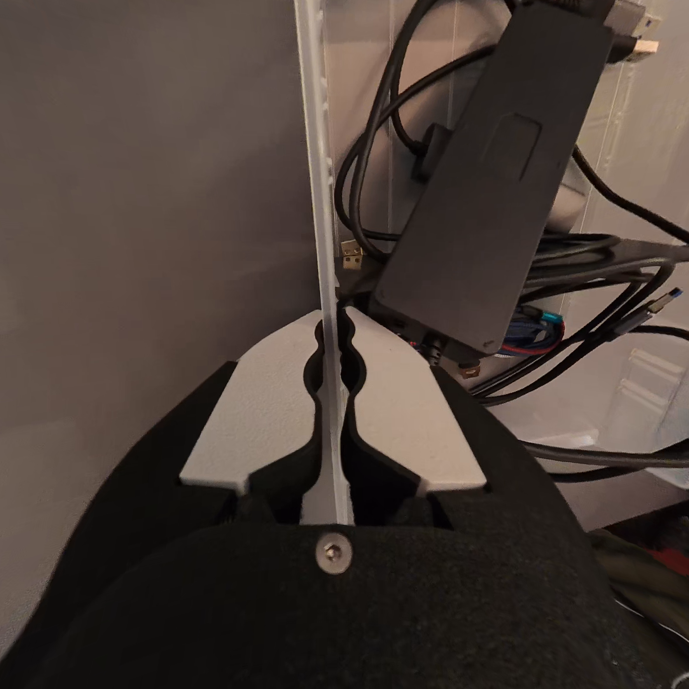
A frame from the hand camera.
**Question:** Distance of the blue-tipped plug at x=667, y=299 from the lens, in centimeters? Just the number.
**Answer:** 18.6

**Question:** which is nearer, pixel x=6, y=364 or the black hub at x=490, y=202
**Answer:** black hub at x=490, y=202

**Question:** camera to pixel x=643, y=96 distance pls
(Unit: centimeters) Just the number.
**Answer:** 18.9

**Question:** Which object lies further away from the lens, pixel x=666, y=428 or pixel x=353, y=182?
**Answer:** pixel x=666, y=428

